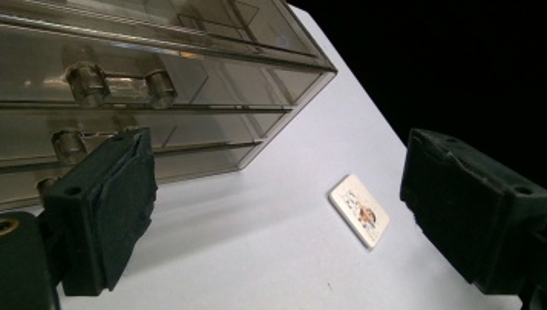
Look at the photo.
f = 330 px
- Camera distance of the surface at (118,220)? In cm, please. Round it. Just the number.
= 8
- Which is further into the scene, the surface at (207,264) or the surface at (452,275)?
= surface at (452,275)
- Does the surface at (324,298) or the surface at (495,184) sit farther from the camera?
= surface at (324,298)
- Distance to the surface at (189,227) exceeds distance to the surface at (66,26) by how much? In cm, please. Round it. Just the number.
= 11
